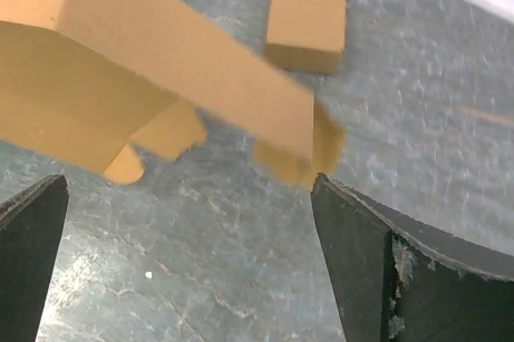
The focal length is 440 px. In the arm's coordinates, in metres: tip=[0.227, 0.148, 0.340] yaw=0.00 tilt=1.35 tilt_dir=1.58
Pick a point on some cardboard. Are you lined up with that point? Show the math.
Cardboard: at (306, 18)
Where the gripper would land if lowered vertically: (205, 294)
Offset right in the image ~ 0.132 m
Offset up in the image ~ 0.307 m
Image right, in the arm's axes = (cos(yaw), sin(yaw)) = (cos(0.00), sin(0.00)) = (1.000, 0.000)
Image up, in the arm's axes = (-sin(yaw), cos(yaw)) = (0.000, 1.000)
Move = offset right * image right + offset up * image up = 0.132 * (1.000, 0.000) + 0.307 * (0.000, 1.000) = (0.132, 0.307) m
Goal = tip + move = (0.227, 0.148) + (0.132, 0.307) = (0.359, 0.455) m
Length of the move = sqrt(0.132**2 + 0.307**2) = 0.334 m
Lined up (within 0.02 m)? 0.334 >= 0.02, so no
